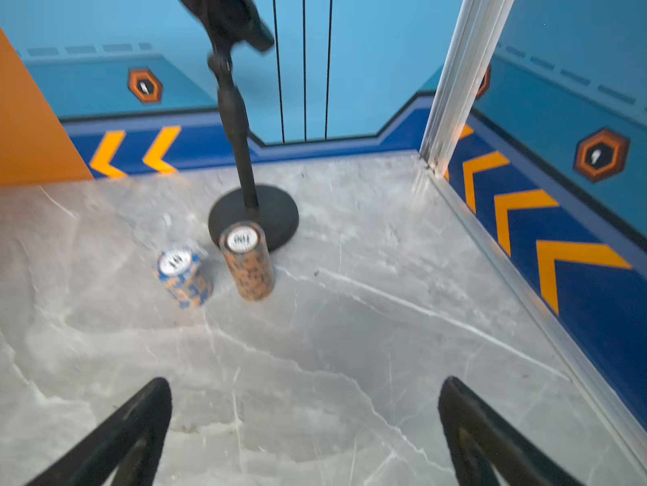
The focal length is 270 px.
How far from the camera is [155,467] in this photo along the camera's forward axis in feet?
0.272

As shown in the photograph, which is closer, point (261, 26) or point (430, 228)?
point (261, 26)

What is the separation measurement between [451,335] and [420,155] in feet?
1.135

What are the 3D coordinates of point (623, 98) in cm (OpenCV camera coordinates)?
(26.2, -11.9, 25.6)

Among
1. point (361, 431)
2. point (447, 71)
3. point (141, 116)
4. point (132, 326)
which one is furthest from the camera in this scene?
point (447, 71)

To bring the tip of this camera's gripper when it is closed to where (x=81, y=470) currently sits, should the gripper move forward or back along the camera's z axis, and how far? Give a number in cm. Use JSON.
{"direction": "back", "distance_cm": 3.8}

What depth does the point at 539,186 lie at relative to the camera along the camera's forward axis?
1.106 feet

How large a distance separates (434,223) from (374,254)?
97mm

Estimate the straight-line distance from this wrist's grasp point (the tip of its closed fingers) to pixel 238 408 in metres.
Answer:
0.152

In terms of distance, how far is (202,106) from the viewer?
39.0 cm

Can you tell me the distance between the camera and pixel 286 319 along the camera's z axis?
264mm

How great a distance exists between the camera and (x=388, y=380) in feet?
0.771

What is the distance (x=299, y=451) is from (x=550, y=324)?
0.986 ft

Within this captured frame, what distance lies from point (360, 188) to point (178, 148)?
299 mm

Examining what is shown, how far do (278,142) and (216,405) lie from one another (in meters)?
0.368

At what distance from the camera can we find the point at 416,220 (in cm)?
36.2

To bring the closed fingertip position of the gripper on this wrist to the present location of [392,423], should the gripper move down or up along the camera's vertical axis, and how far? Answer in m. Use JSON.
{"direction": "down", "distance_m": 0.080}

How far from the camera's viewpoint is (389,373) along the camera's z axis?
23.8 cm

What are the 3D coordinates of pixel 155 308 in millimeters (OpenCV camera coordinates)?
(-170, 61, 264)

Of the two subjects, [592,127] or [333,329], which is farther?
[592,127]

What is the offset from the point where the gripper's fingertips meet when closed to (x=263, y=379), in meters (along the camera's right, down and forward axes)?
(-0.043, 0.059, 0.133)

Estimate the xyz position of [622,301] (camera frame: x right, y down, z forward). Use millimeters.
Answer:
(274, 50, 274)

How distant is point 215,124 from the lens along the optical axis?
0.412 m

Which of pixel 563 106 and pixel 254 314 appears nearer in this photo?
pixel 254 314

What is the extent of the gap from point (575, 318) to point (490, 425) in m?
0.333

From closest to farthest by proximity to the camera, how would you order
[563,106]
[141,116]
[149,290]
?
[149,290]
[563,106]
[141,116]

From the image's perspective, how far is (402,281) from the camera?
0.981ft
